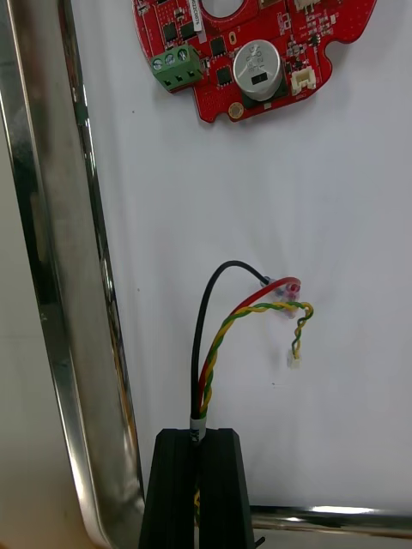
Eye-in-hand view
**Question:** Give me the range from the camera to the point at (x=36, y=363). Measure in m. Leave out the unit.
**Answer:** 0.188

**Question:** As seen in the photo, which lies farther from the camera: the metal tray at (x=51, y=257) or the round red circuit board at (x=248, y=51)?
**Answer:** metal tray

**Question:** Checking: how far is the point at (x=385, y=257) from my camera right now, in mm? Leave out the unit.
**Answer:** 145

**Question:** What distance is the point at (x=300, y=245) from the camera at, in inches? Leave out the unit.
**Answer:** 5.9

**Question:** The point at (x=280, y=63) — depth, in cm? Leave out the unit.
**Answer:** 11.1

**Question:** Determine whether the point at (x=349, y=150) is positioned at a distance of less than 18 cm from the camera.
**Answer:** Yep.

